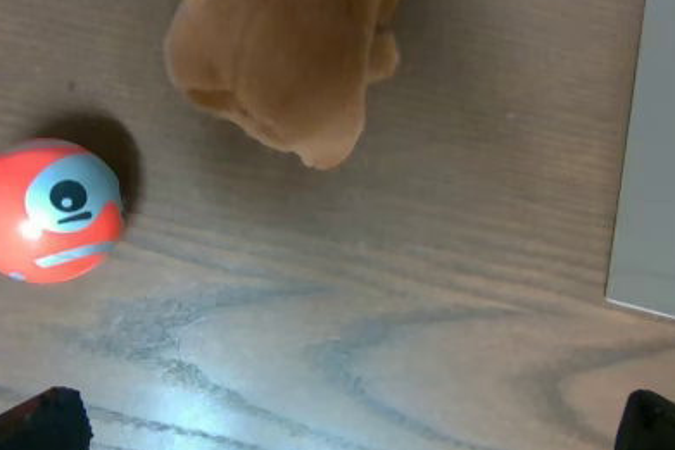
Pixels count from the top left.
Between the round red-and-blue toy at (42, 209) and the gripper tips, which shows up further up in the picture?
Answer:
In the picture, the round red-and-blue toy at (42, 209) appears further up.
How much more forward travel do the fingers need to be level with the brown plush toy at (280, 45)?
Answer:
It's 0.137 metres.
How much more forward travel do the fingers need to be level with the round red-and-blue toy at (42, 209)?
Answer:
It's 0.117 metres.
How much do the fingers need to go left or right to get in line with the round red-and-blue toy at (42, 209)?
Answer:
Roughly 0.112 metres left for the round red-and-blue toy at (42, 209).
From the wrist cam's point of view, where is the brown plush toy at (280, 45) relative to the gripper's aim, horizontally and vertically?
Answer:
0.023 metres left and 0.040 metres up in the gripper's own frame.
